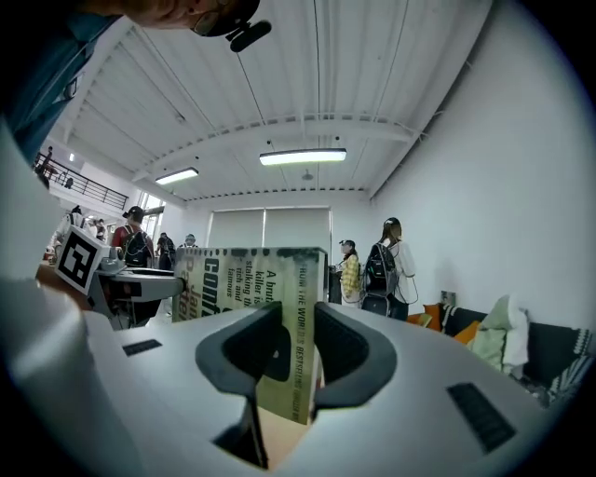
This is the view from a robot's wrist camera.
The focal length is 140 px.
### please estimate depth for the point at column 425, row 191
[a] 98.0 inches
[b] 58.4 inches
[b] 58.4 inches

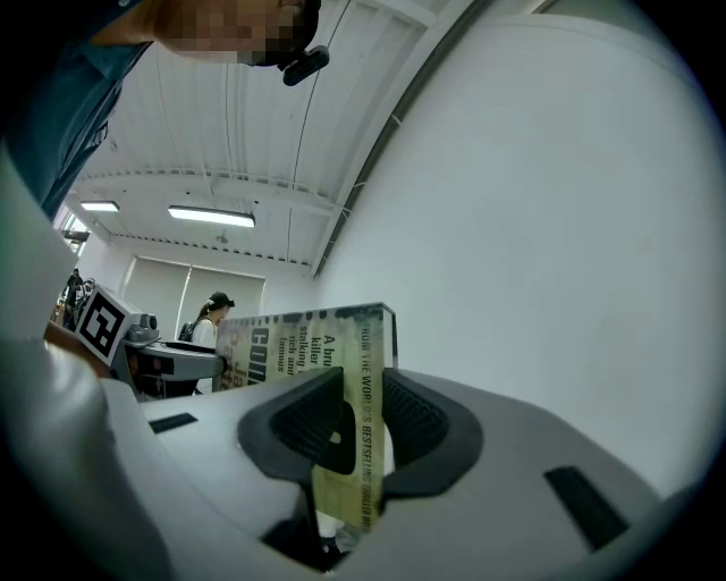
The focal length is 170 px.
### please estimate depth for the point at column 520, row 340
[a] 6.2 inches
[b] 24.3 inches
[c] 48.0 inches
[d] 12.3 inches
[d] 12.3 inches

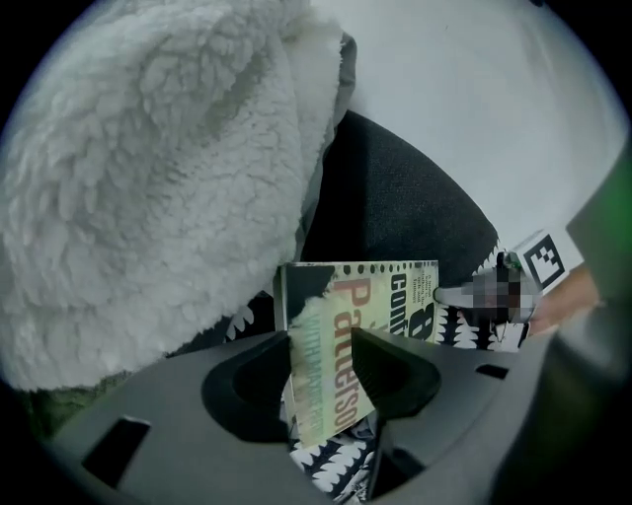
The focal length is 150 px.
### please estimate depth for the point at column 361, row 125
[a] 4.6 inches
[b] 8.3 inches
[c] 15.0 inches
[b] 8.3 inches

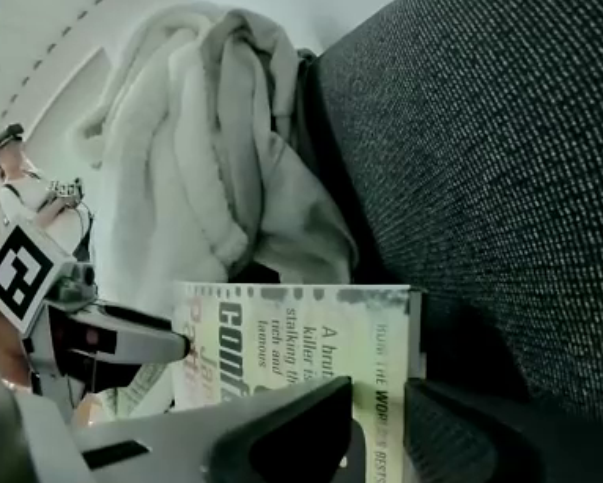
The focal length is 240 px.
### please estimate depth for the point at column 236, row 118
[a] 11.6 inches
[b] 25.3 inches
[a] 11.6 inches

